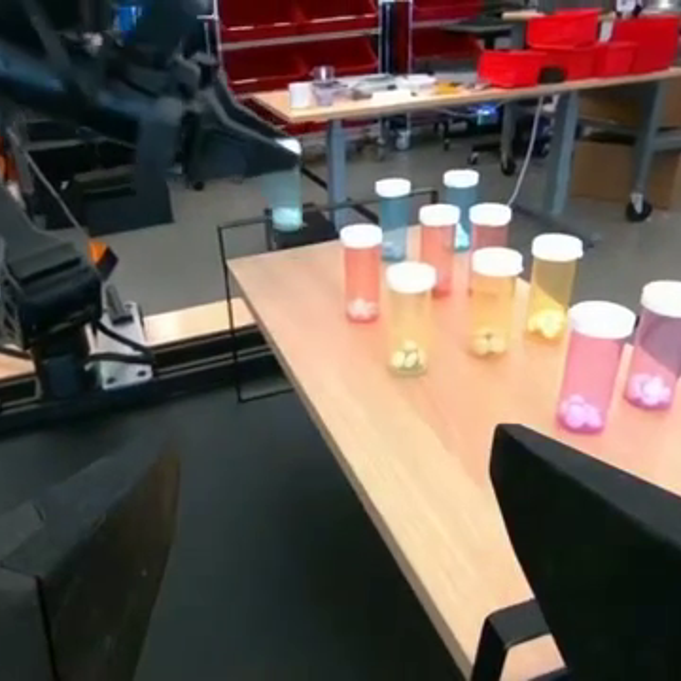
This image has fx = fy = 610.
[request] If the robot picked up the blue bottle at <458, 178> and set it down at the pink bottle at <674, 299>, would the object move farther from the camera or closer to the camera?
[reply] Closer
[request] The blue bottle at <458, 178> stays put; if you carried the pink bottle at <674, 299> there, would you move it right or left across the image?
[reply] Left
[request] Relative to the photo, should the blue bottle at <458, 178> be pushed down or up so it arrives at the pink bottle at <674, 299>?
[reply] Down
